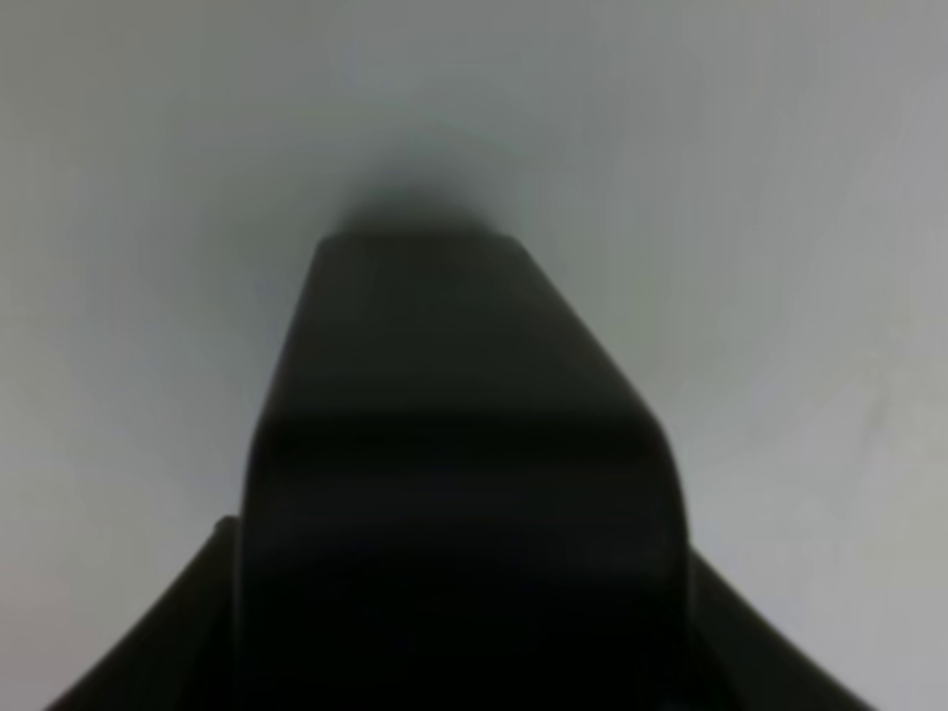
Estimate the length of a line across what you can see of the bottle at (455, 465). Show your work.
Real size ≈ 3.3 cm
Opposite edges: (250, 465), (672, 465)
Size in pixels = 672 - 250 = 422 px
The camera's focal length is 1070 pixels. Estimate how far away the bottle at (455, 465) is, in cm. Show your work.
Distance from the camera = focal length · real size / size in pixels = 1070 · 3.3 / 422 = 8.4 cm
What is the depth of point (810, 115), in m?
0.165
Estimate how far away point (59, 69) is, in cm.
15.9
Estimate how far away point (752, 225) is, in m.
0.169
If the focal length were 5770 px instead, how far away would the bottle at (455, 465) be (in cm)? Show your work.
Distance from the camera = focal length · real size / size in pixels = 5770 · 3.3 / 422 = 45.1 cm
